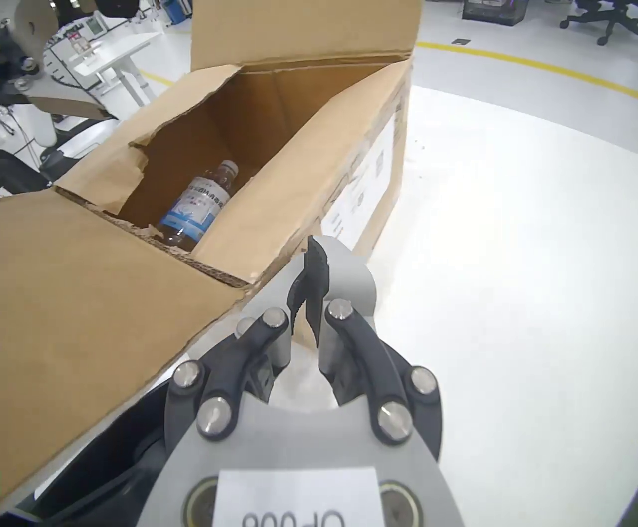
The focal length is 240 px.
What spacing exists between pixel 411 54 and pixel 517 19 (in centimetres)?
282.4

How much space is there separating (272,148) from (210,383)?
345mm

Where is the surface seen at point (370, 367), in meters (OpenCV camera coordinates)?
(0.018, 0.032, 0.068)

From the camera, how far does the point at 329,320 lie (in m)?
0.080

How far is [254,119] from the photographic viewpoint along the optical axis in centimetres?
32.8

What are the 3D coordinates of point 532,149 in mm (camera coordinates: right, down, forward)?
(315, -148, 304)

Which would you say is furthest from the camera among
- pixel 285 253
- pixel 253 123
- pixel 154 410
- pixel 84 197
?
pixel 154 410

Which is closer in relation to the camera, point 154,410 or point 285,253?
point 285,253

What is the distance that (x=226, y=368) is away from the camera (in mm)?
66

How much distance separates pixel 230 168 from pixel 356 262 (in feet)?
1.035

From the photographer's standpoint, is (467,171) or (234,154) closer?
(467,171)

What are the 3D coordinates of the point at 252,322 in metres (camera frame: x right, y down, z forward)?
(-0.019, 0.023, 0.083)

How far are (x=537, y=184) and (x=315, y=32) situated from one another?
31.5cm

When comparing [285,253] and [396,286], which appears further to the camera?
[396,286]

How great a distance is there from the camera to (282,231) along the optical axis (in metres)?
0.128

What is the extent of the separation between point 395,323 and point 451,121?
1.149 feet

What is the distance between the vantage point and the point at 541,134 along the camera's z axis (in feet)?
1.025

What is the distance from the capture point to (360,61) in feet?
0.693

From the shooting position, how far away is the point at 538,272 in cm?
22.8

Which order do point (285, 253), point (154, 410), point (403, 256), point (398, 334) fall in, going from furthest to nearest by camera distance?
point (154, 410)
point (403, 256)
point (398, 334)
point (285, 253)

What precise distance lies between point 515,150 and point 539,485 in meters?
0.377

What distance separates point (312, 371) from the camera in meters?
0.242

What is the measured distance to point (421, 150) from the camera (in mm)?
356
